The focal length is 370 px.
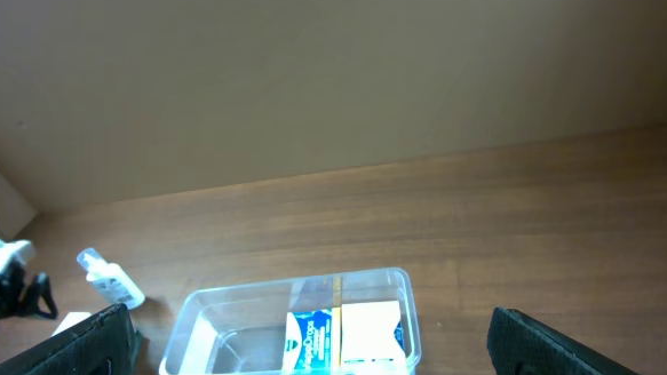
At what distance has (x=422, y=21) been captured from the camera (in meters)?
0.636

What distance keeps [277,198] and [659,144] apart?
740 millimetres

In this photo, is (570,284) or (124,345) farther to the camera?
(570,284)

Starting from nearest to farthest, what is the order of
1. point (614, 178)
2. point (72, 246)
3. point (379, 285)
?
point (379, 285) → point (614, 178) → point (72, 246)

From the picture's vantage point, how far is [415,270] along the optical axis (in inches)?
23.53

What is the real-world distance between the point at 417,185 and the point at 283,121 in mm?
308

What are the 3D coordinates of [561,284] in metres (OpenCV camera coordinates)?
(0.317, 0.135, 0.525)

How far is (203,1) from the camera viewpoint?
2.091 ft

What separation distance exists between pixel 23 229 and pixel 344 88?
0.953 meters

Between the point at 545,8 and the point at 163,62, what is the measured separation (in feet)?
2.262

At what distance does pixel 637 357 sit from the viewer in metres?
0.435

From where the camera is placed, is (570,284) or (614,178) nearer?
(570,284)

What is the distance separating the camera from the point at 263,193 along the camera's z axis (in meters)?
0.855

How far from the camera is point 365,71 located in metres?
0.701

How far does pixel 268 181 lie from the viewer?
0.889 metres

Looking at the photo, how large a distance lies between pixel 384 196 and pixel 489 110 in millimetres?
263

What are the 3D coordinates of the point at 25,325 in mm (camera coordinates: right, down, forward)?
(-597, 268, 693)

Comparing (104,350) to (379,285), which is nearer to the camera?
(104,350)

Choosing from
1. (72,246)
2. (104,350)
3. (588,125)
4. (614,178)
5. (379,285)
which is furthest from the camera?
(72,246)

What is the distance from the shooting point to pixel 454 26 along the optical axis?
63.9cm

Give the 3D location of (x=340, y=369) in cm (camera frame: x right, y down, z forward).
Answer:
(0.8, 22.2, 45.1)

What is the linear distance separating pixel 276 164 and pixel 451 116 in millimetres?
394

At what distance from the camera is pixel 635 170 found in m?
0.656
